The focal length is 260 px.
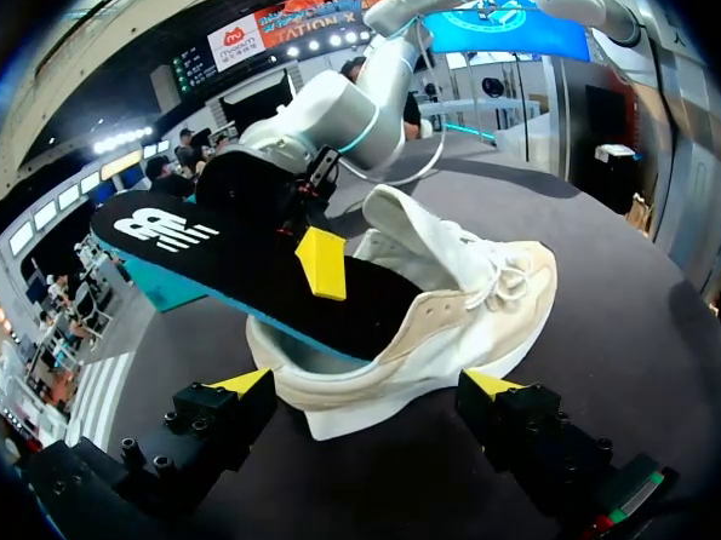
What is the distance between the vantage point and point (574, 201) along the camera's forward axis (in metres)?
0.34

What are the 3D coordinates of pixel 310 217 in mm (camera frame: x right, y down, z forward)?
(-34, -36, 169)

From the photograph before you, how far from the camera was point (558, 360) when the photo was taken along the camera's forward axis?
0.569 feet

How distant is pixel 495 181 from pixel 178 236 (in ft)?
1.83

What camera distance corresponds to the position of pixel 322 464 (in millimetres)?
168

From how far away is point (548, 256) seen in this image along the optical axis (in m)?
0.19

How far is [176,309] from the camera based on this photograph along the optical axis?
1.386ft

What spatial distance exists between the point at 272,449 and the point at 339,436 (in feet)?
0.23

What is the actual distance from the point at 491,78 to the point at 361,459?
411.5cm

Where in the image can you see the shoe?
[469,308]

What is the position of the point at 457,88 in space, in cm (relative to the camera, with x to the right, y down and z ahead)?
(170.4, -327.2, 351.7)

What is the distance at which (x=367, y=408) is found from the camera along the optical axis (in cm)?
17.5

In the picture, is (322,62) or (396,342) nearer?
(396,342)

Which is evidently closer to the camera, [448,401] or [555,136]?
[448,401]

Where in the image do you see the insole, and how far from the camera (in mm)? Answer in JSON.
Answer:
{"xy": [225, 263], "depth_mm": 115}

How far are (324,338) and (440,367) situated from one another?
9.0 centimetres

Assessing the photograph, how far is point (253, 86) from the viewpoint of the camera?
477.0 cm

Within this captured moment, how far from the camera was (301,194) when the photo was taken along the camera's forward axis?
0.18 metres

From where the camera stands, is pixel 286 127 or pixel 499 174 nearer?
pixel 286 127
